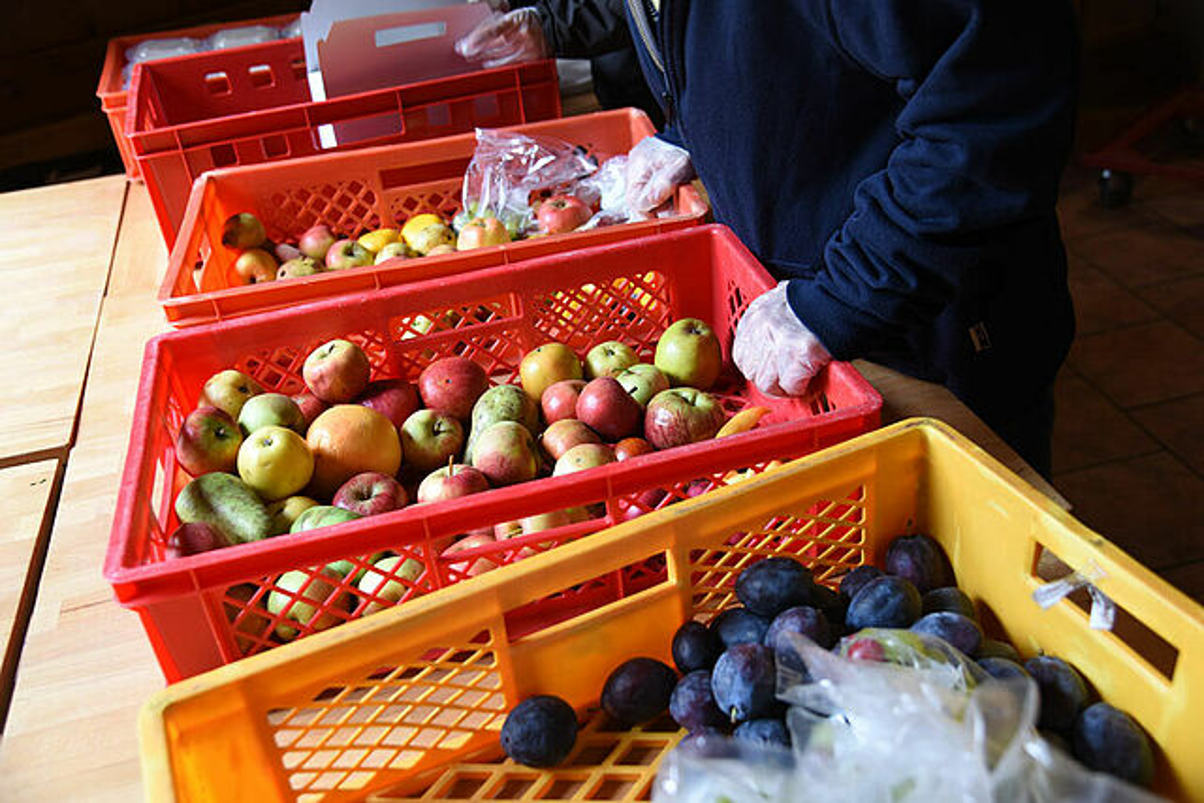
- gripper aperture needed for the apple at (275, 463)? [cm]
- It measures about 5.7 cm.
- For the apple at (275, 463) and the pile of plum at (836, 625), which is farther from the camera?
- The apple is further away.
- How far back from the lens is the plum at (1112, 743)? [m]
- 0.813 m.
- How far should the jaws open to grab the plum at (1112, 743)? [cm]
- 3.5 cm
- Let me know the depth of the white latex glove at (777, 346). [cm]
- Approximately 107.7 cm.
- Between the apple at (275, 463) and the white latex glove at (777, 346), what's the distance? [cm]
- It's about 38.5 cm.
